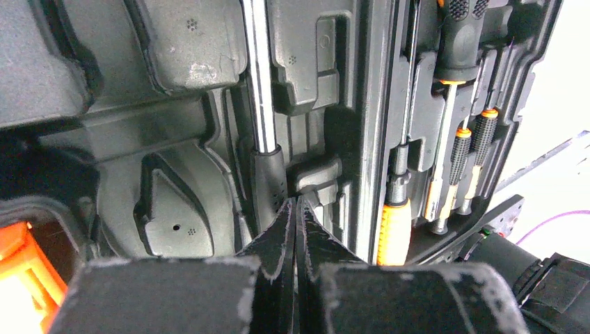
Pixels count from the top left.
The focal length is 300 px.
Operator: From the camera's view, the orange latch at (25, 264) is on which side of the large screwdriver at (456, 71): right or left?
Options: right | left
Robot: left
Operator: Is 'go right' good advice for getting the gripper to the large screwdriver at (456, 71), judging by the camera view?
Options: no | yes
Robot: yes
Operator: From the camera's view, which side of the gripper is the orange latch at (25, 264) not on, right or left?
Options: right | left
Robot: right
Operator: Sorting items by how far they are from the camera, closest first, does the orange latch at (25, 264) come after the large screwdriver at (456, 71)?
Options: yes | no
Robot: no
